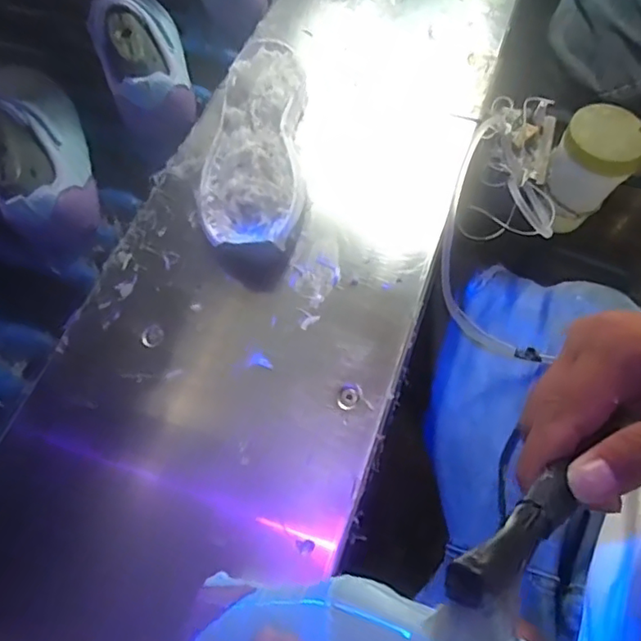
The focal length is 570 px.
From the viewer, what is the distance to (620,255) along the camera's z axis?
116.7 cm

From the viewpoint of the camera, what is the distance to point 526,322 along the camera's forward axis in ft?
1.675

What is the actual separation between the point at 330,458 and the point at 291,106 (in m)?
0.291

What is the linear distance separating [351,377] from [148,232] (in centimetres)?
20.6

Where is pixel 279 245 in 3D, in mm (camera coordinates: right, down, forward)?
(-28, -56, 417)

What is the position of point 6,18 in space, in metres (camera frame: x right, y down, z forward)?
(-0.339, -0.331, 0.634)

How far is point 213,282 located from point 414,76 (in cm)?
26.5

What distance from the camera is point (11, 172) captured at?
44.8 cm

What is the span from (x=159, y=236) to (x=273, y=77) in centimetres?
16.5

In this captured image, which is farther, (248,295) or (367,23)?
(367,23)

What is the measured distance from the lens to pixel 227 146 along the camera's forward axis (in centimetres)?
47.0

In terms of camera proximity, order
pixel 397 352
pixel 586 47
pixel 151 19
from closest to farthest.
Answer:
pixel 397 352, pixel 151 19, pixel 586 47

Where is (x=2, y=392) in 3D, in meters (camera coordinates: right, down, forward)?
(-0.234, 0.051, 0.463)

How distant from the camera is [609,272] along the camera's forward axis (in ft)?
3.401

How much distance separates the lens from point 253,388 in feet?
1.346

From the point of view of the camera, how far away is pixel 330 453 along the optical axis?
1.269ft

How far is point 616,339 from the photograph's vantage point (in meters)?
0.230

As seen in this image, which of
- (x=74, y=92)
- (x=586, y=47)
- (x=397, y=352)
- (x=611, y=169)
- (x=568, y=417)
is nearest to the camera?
(x=568, y=417)

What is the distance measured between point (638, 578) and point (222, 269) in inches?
13.22

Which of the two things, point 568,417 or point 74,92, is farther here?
point 74,92

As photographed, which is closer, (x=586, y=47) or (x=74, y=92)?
(x=74, y=92)

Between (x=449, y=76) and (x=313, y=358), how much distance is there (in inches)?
11.59

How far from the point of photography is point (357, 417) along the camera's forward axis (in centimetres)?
39.0
